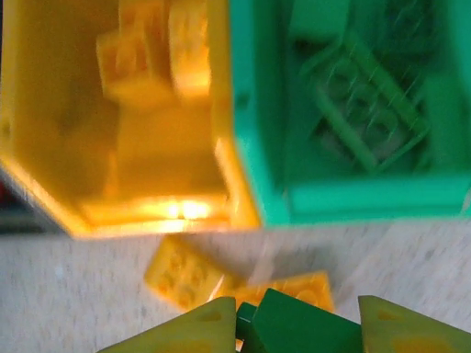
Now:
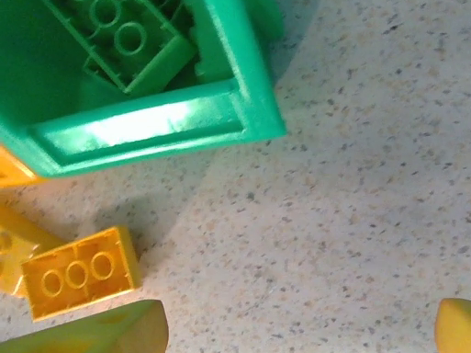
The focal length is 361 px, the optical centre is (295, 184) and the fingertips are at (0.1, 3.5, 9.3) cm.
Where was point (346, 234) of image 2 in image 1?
out of view
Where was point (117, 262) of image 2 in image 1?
[320, 299]
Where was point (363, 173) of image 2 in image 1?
out of view
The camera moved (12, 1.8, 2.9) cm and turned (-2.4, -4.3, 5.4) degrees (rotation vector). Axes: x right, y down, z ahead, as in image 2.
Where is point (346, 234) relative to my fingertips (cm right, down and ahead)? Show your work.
In image 1: out of view, so can't triangulate
Depth by eye ≈ 16.5 cm
Right of the camera = (x − centre x) × depth ÷ focal length = (346 − 295) × 16.5 ÷ 361 = 2.3 cm
Down from the camera = (y − centre y) × depth ÷ focal length = (234 − 184) × 16.5 ÷ 361 = 2.3 cm
From the fingertips = (right, down, depth) − fingertips = (2.3, 2.3, 16.5) − (0.1, 3.5, 9.3) = (2.2, -1.2, 7.2) cm
Between the fingers? no
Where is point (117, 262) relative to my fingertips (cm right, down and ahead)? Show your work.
In image 1: (320, 299)
Lens distortion: small
Corrected for the turn = (320, 299) rotated by (2.4, 4.3, -5.4) degrees = (357, 279)
Parallax in x = 357 − 117 = 240 px
Pixels from centre = 357 − 295 = 62 px
Depth = (focal length × move right − pixels from centre × move ahead) ÷ parallax = (361 × 12 − 62 × 2.9) ÷ 240 = (4332 − 179.8) ÷ 240 = 4152.2 ÷ 240 = 17.3 cm
Right of the camera = (x − centre x) × depth ÷ focal length = (117 − 295) × 17.3 ÷ 361 = -8.5 cm
Down from the camera = (y − centre y) × depth ÷ focal length = (262 − 184) × 17.3 ÷ 361 = 3.7 cm
From the fingertips = (right, down, depth) − fingertips = (-8.5, 3.7, 17.3) − (0.1, 3.5, 9.3) = (-8.6, 0.2, 8.0) cm
Between the fingers? no
